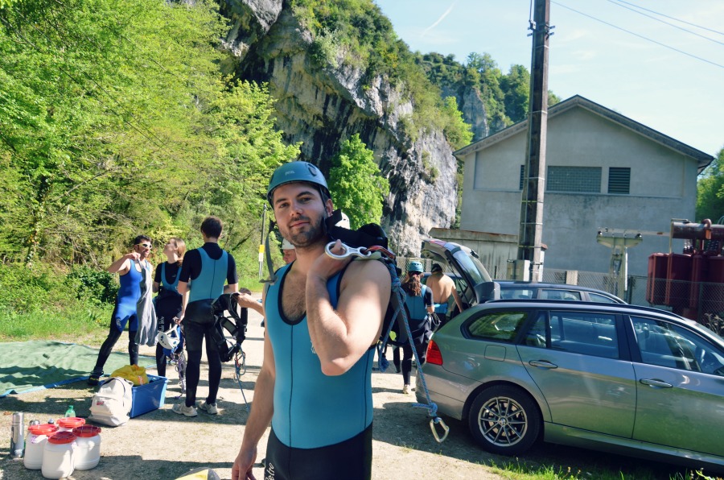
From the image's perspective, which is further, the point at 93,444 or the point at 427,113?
the point at 427,113

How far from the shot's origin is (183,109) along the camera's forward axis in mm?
19266

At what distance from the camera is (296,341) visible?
1.94m

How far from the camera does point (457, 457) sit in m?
5.52

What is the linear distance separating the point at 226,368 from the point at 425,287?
3560mm

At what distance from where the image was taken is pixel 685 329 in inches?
212

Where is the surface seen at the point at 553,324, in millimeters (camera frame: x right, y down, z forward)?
(2121, 938, 5820)

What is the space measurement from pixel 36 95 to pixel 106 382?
6.44 m

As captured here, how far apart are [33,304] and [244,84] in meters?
26.1

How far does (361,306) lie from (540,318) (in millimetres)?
4716

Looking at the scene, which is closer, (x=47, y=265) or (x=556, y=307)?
(x=556, y=307)

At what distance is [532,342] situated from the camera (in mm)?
5801

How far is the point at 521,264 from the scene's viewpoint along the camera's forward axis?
347 inches

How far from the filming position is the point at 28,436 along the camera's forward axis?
174 inches

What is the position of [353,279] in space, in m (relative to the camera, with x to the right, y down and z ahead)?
(-0.03, 0.13, 1.76)

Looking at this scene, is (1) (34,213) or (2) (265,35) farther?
(2) (265,35)

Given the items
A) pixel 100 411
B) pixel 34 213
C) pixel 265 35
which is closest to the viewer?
pixel 100 411

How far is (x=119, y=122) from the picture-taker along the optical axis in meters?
13.5

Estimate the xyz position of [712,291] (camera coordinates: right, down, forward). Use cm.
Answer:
(1034, 151, 1555)

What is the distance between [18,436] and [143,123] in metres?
12.3

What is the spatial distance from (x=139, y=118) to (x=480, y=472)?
13406 mm

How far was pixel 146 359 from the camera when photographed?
28.7ft

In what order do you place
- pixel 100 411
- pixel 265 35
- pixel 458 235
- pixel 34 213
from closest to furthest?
pixel 100 411
pixel 34 213
pixel 458 235
pixel 265 35
